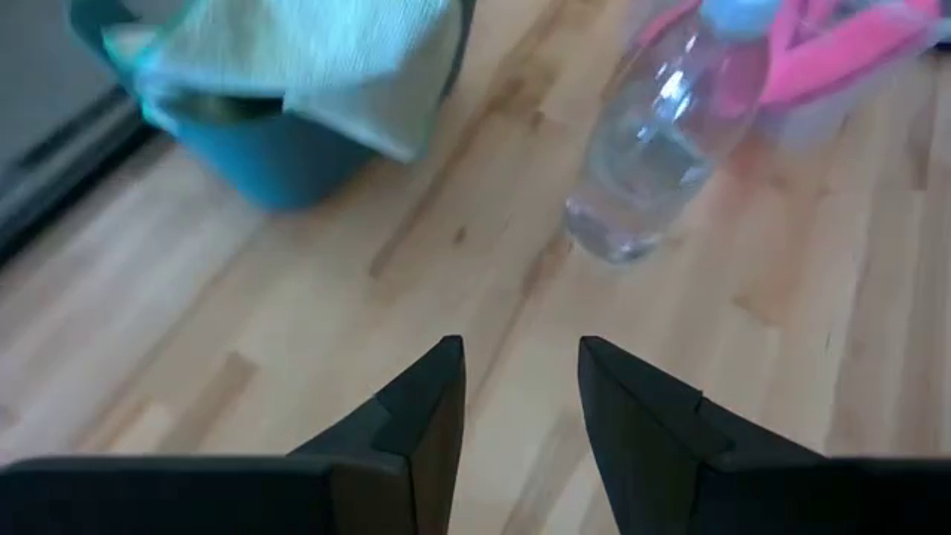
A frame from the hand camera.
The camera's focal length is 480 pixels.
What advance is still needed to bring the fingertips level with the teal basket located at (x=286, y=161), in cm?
23.4
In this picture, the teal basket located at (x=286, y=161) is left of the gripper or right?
left
